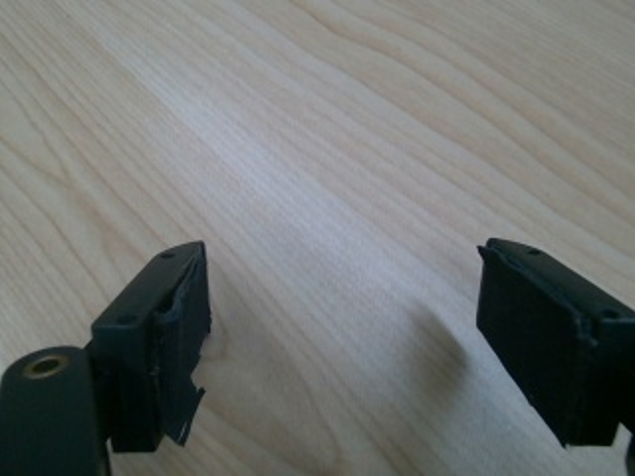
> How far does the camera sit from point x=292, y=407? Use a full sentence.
The z-distance from the camera to point x=292, y=407 is 101 millimeters.
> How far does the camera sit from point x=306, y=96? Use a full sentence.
The z-distance from the camera to point x=306, y=96 is 146 millimeters.
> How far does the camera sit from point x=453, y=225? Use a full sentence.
The z-distance from the camera to point x=453, y=225 is 129 millimeters.
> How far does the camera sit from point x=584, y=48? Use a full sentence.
The z-distance from the camera to point x=584, y=48 is 175 millimeters.
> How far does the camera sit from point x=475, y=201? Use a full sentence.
The z-distance from the camera to point x=475, y=201 is 134 millimeters.
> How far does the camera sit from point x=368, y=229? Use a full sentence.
The z-distance from the camera to point x=368, y=229 is 125 millimeters.
